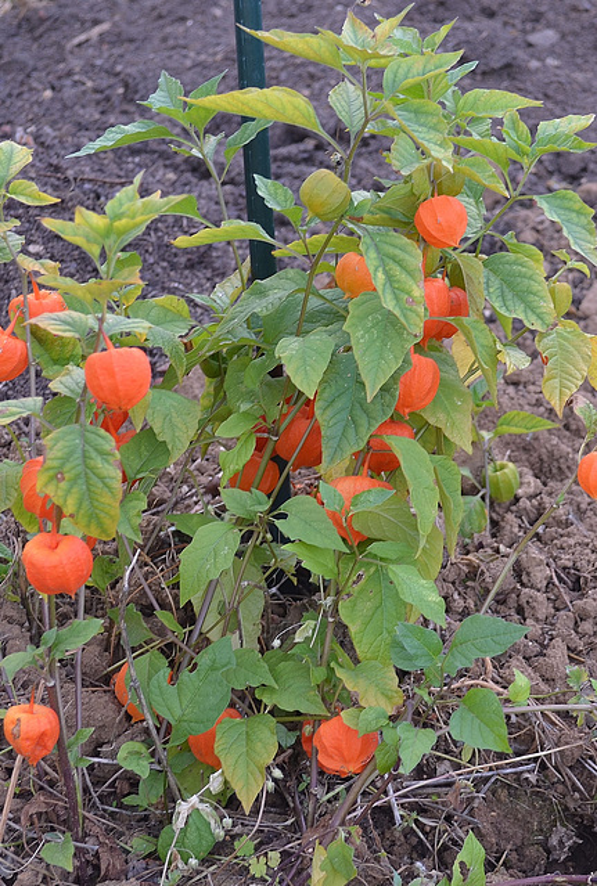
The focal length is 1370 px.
How far does the camera sit from the green leaf near (266, 105) (cm)? Tell me briefly.
Answer: 92.9cm or so.
How far does the camera sit from the orange fruit pod near (338, 746) (cm)? Tell me briefly.
Answer: 100.6cm or so.
How far does the camera sit from pixel (29, 637) (cm)? Tell me briefly.
Answer: 121.3cm or so.
